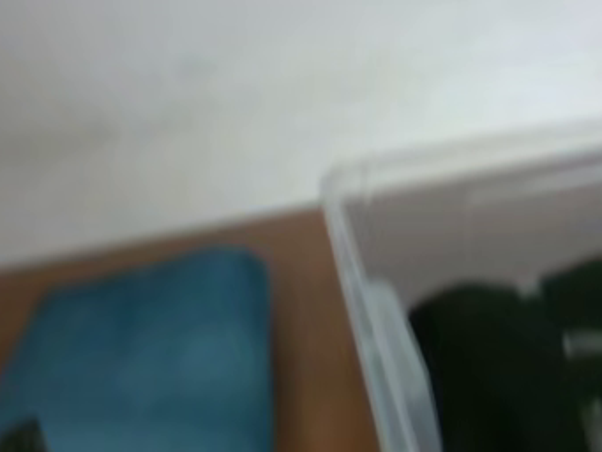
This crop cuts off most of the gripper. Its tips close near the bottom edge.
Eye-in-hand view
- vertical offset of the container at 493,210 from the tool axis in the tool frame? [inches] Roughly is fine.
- For the arm to point straight at the container at 493,210, its up/down shift in the gripper frame is 3 inches down.
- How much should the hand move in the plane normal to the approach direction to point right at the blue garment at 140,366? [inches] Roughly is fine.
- Shift 5 inches to the left and 6 inches down.
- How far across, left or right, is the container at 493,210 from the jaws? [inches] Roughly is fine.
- 4 inches to the right, roughly.
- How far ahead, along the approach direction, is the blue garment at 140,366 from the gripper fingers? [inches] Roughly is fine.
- The blue garment at 140,366: 9 inches.
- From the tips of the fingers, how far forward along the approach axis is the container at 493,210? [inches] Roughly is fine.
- Estimated 12 inches.
